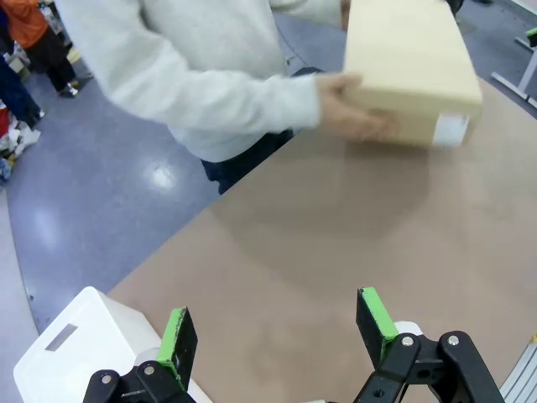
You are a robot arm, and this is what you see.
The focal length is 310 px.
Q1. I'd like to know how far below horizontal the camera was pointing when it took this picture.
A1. 62 degrees

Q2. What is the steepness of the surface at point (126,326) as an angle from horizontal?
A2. 85 degrees

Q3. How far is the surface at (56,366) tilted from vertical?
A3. 15 degrees

